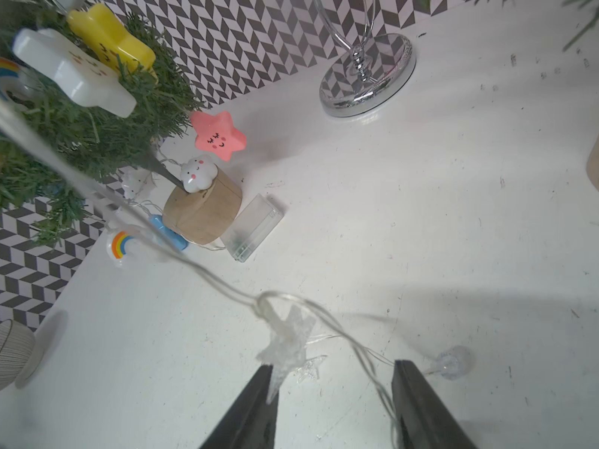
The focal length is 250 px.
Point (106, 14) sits 20.0 cm from the camera.
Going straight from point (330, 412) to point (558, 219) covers 21.1 cm.
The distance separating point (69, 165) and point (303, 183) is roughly 23.6 cm.
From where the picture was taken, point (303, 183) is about 32.9 cm away.
